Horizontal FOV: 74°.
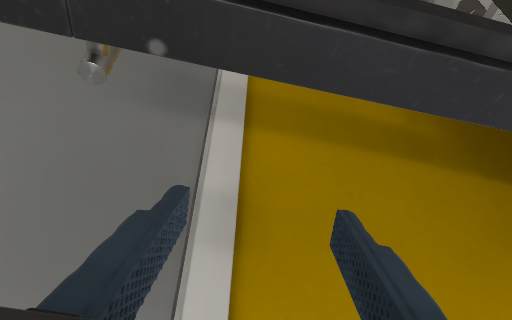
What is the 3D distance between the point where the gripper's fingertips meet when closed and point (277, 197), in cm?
32.0

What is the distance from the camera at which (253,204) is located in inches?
19.65

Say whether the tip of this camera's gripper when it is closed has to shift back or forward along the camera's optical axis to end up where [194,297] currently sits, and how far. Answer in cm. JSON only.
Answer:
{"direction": "forward", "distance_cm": 17.3}

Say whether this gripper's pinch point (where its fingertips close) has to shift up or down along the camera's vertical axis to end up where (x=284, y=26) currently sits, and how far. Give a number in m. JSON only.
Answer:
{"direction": "up", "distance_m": 0.112}

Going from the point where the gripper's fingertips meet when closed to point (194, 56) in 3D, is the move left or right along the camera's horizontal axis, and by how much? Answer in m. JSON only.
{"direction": "left", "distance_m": 0.042}

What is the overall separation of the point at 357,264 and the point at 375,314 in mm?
29

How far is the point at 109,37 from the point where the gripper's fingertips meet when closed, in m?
0.143

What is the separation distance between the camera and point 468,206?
26.89 inches

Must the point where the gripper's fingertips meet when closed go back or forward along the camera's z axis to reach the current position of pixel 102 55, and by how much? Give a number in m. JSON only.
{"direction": "forward", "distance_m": 0.064}

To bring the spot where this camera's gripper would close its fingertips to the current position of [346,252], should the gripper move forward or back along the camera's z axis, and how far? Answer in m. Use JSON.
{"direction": "back", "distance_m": 0.032}

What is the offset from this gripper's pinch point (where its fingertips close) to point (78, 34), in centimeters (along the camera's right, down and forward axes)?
(-11.1, -11.0, 0.4)

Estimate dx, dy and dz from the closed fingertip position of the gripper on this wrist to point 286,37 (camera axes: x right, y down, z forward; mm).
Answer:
(15, -107, 0)

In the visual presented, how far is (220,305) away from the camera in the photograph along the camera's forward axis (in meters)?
0.381

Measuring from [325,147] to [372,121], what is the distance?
0.582 ft

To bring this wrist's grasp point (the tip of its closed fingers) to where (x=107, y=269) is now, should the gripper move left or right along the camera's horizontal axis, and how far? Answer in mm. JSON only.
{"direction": "left", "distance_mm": 50}

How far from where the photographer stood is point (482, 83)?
0.226 meters

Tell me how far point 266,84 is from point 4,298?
52.9 centimetres

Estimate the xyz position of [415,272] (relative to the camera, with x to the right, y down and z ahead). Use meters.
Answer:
(0.247, 0.174, 0.530)

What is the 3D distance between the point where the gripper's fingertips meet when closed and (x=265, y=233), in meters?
0.280

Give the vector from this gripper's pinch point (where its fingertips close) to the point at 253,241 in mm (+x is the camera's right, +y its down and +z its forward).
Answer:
(-6, 76, 256)
